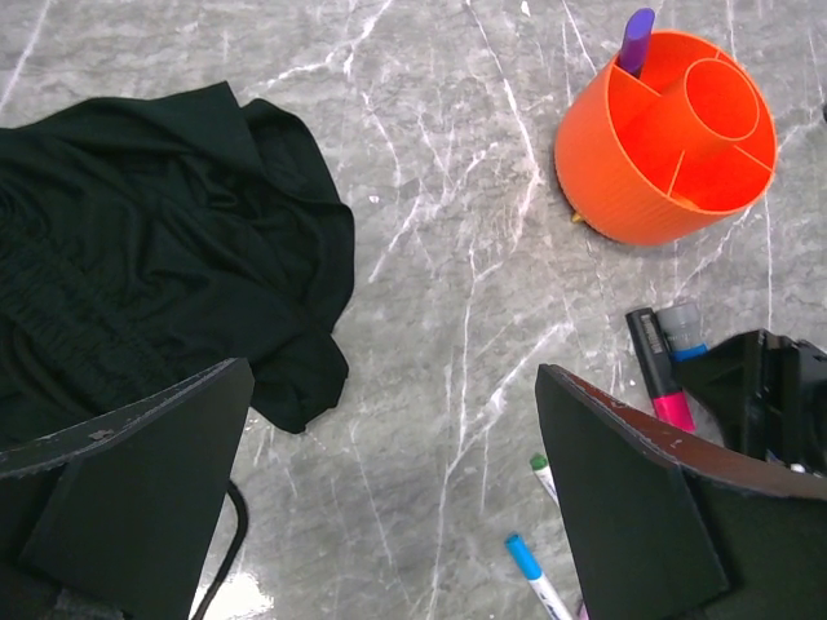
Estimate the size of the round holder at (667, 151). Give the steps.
True size ≈ 13.4 cm
Edge pixels: (609, 63), (714, 222)
Size in pixels = sqrt((714 - 609)^2 + (222 - 63)^2) = 191 px
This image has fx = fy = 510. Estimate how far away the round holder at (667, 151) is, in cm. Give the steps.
Depth = focal length * true size / size in pixels = 510 * 13.4 / 191 = 35.8 cm
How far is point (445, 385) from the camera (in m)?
0.375
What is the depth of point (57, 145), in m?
0.293
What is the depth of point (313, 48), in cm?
40.8
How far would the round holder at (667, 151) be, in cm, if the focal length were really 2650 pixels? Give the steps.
Depth = focal length * true size / size in pixels = 2650 * 13.4 / 191 = 185.9 cm
